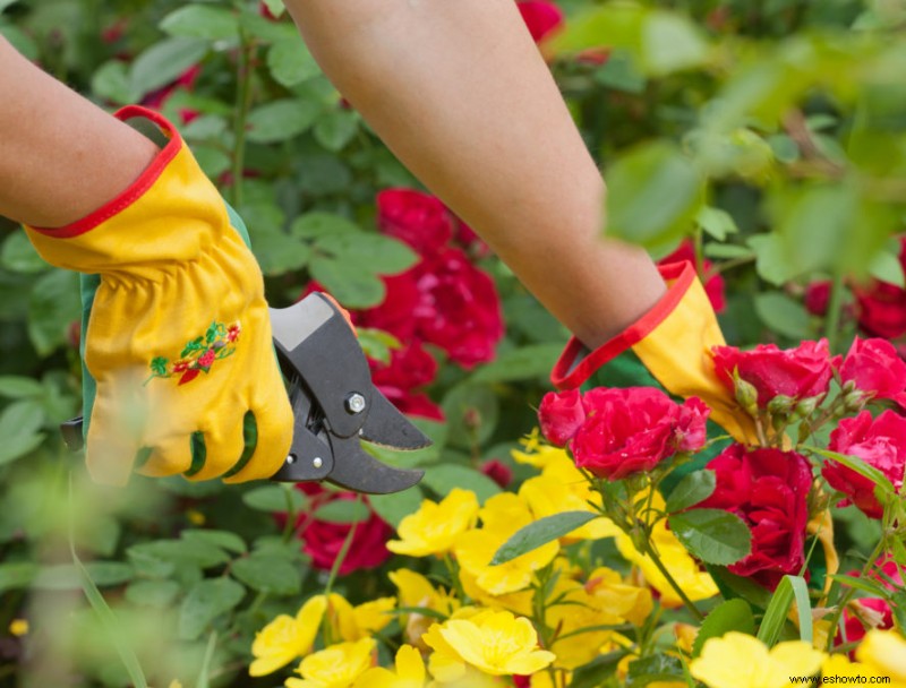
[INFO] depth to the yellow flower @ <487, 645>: 33.8 inches
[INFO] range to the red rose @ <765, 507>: 35.4 inches
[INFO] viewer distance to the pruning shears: 39.6 inches
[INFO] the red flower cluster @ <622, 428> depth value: 34.3 inches
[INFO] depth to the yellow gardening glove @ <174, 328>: 35.6 inches
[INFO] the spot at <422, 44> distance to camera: 36.5 inches
